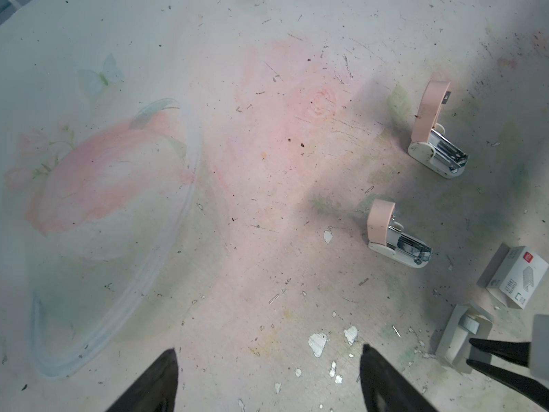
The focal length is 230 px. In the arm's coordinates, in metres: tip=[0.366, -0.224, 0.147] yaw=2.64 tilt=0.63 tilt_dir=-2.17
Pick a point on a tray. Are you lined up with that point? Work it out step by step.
Tray: at (456, 335)
Spot straight below the gripper: (255, 302)
Gap right in the image ≈ 0.202 m
Gap up in the image ≈ -0.031 m
Image right, in the arm's axes = (cos(yaw), sin(yaw)) = (cos(2.64), sin(2.64)) = (-0.877, 0.481)
Image up, in the arm's axes = (-sin(yaw), cos(yaw)) = (-0.481, -0.877)
Move = gap right * image right + gap up * image up = 0.202 * (-0.877, 0.481) + (-0.031) * (-0.481, -0.877) = (-0.162, 0.124) m
New position = tip + move = (0.366, -0.224) + (-0.162, 0.124) = (0.204, -0.100) m
Distance to move = sqrt((-0.162)^2 + 0.124^2) = 0.204 m
Lined up (within 0.02 m)? 0.204 >= 0.02, so no
